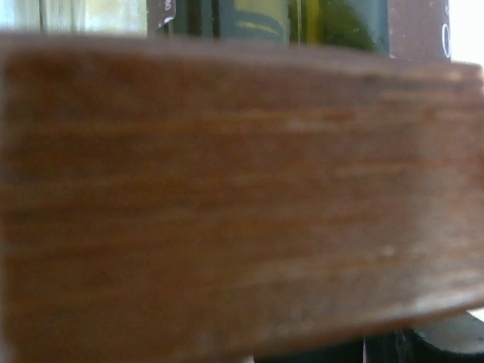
Must the jaws be moved left so they line up with the brown label at x=422, y=4? Return a boolean.

False

What's the approach distance from the fingertips to the brown label at x=422, y=4? Tell me briefly.

Still 1.5 centimeters.

